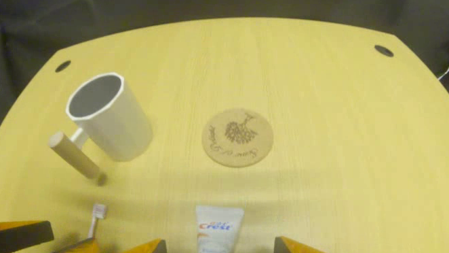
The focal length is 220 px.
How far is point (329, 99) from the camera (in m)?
0.322
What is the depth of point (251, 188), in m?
0.247
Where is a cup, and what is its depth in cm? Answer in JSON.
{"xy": [104, 110], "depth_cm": 19.4}
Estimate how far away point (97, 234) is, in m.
0.219
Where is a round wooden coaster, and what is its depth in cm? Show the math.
Location: (237, 134)
Opposite edges: (202, 137), (272, 137)
Size in pixels = 272 - 202 = 70 px
Real size ≈ 9.3 cm
Depth = focal length · real size / size in pixels = 220 · 9.3 / 70 = 29.2 cm
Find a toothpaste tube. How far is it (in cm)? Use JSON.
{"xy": [218, 220], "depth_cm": 20.9}
